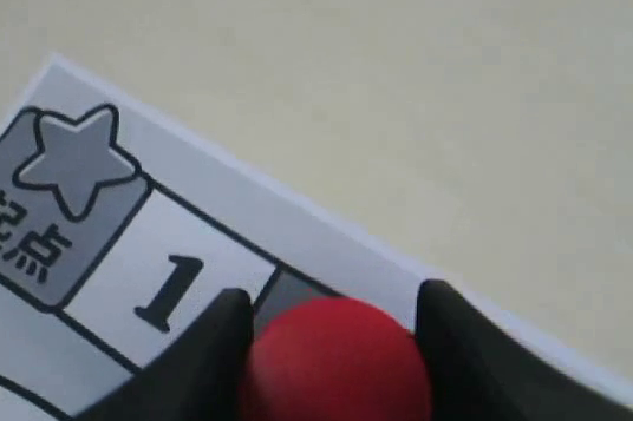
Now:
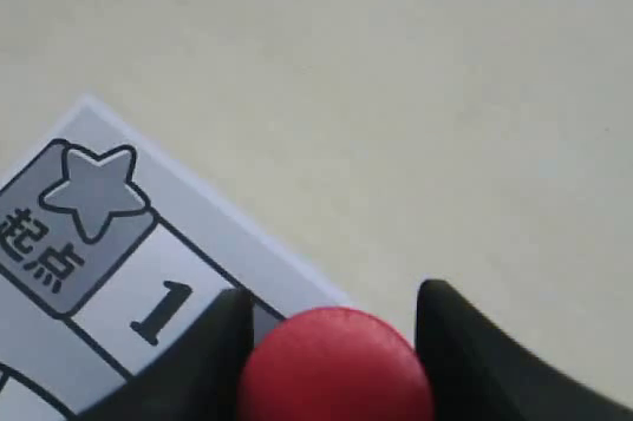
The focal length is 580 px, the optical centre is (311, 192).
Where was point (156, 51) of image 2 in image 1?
out of view
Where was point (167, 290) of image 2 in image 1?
[173, 266]
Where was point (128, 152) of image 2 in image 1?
[108, 112]
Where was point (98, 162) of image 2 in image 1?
[76, 127]
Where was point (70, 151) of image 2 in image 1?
[42, 119]
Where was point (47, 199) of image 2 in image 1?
[23, 177]
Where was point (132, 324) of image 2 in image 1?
[137, 310]
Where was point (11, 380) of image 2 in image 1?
[0, 389]
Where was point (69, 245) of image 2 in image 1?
[52, 226]
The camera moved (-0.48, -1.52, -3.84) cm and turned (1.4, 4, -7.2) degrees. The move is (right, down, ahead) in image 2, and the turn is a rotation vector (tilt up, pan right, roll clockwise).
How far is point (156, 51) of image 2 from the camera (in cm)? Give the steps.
In image 1: out of view, so can't triangulate
Estimated depth ≈ 23.9 cm
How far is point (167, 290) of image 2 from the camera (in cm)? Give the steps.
In image 1: (173, 266)
Lens distortion: small
Without the rotation = (173, 266) rotated by (-1.4, -4, 7.2) degrees = (120, 261)
Shift in x = 120 - 167 = -47 px
Pixels from centre = 120 - 311 = -191 px
Depth = (focal length × move right - pixels from centre × move ahead) / shift = (580 × (-0.48) - (-191) × (-3.84)) / (-47) = (-278.4 - 733.44) / (-47) = -1011.84 / (-47) = 21.5 cm
